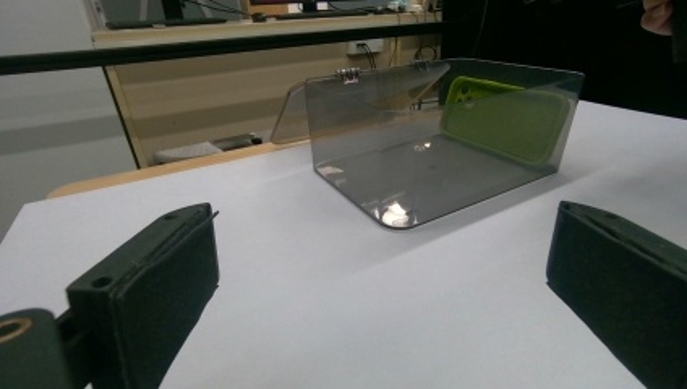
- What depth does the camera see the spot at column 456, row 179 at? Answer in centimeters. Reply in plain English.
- The spot at column 456, row 179 appears at a camera distance of 29.0 cm.
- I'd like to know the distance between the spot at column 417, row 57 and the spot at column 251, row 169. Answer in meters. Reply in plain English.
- A string stretched from the spot at column 417, row 57 to the spot at column 251, row 169 would measure 1.476 m.
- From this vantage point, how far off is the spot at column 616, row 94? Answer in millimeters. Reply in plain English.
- The camera sees the spot at column 616, row 94 at a depth of 1024 mm.
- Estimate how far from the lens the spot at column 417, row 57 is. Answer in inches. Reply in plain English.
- Measured from the camera, the spot at column 417, row 57 is 65.7 in away.
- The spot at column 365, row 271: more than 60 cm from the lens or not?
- no
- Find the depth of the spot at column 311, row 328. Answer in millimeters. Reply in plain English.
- The spot at column 311, row 328 has a depth from the camera of 203 mm.
